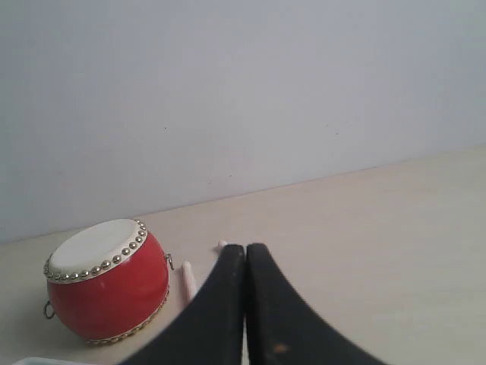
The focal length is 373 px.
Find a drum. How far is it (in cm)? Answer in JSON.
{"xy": [107, 285], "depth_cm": 41.2}
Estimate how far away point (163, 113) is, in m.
0.670
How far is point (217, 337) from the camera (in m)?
0.068
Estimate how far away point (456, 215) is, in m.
0.501
